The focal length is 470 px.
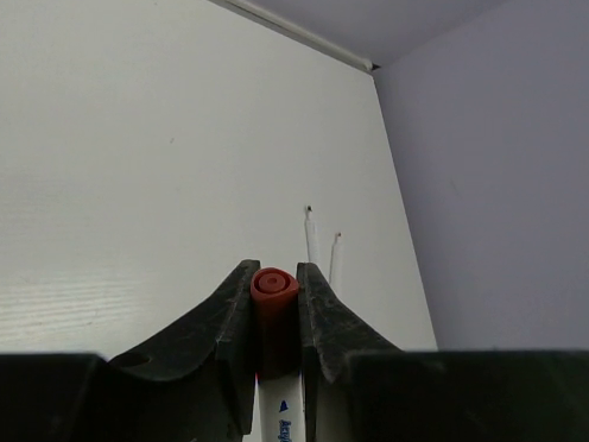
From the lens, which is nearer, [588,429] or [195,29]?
[588,429]

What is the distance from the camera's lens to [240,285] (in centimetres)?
11.9

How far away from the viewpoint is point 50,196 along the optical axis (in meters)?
0.354

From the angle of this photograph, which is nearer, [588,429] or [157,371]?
[588,429]

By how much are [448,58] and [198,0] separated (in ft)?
1.474

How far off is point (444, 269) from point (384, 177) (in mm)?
188

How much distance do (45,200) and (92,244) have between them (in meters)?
0.047

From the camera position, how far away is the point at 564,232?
26.40 inches

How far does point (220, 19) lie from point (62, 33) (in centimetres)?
21.3

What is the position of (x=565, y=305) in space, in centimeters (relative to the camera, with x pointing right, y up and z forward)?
(39.4, -12.3, 66.8)

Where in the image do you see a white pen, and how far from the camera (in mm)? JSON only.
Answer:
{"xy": [287, 440], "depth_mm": 131}

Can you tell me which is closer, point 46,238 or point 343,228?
point 46,238

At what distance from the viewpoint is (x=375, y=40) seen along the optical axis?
2.556 ft

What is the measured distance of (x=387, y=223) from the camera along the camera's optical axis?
72.7cm

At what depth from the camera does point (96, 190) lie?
383 millimetres

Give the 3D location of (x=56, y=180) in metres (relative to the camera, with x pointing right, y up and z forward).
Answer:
(-0.186, 0.032, 0.361)

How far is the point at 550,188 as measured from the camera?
2.245 feet

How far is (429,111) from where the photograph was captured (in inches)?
31.85
